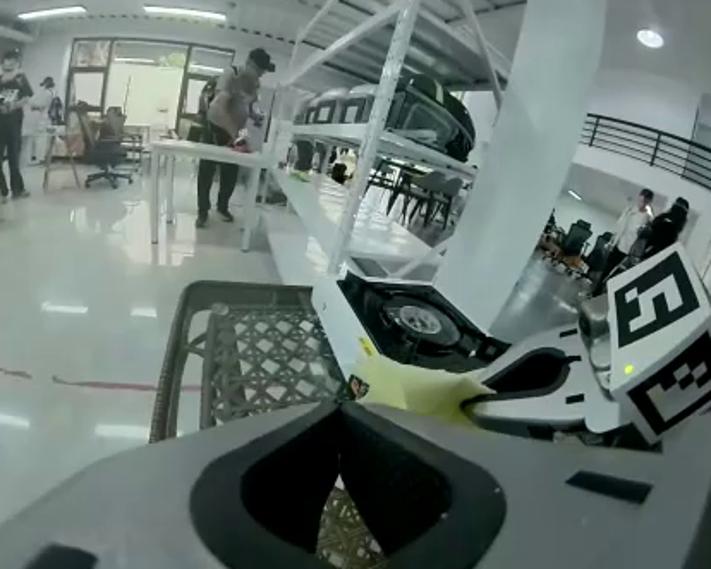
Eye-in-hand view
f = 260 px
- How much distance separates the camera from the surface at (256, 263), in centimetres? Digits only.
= 187.8
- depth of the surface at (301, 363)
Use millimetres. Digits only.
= 374
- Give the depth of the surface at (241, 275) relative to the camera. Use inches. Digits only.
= 66.1
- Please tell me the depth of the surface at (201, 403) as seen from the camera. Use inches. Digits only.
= 10.2
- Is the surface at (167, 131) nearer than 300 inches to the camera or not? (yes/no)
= Yes.
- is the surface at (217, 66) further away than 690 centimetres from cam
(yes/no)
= No.
